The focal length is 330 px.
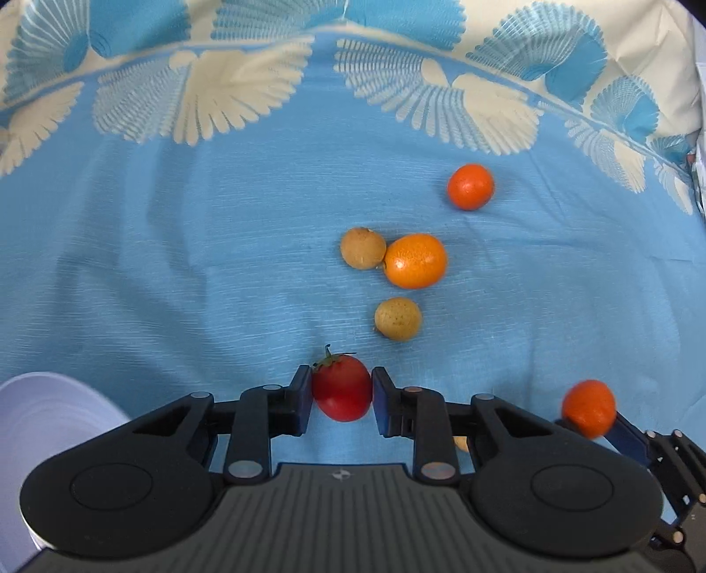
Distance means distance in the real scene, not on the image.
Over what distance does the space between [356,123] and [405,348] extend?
0.190 metres

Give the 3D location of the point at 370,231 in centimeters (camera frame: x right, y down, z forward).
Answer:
(1.6, -3.7, 19.2)

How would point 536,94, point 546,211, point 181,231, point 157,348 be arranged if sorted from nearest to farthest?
point 157,348 < point 181,231 < point 546,211 < point 536,94

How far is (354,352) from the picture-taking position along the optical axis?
18.3 centimetres

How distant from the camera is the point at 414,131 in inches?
10.26

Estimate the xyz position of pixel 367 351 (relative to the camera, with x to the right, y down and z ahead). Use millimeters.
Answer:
(13, 33, 184)

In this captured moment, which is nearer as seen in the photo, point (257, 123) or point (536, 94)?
point (257, 123)

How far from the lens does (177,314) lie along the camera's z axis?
174 millimetres

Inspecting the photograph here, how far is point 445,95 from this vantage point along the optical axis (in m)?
0.292

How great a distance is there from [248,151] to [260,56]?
128 mm

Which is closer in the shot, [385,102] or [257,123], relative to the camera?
[257,123]

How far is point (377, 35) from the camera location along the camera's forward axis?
251 mm

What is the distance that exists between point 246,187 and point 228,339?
106mm

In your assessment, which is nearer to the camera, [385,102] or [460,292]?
[460,292]

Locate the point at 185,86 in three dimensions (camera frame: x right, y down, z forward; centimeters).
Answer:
(-14.4, -18.9, 22.7)

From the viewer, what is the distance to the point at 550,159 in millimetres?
286

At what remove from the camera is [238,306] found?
0.597 feet

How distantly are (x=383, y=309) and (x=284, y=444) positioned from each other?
9.1 centimetres

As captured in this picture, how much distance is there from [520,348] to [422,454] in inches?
6.65

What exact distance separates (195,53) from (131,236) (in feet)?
0.718

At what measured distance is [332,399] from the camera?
137 millimetres

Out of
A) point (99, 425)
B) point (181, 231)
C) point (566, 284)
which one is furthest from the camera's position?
point (566, 284)

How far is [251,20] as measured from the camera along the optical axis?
0.788ft
